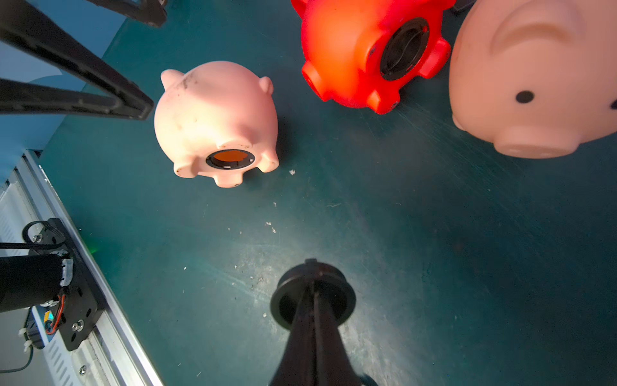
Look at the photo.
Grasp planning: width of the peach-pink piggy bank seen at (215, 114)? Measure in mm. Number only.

110

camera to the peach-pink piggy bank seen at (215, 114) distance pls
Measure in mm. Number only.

183

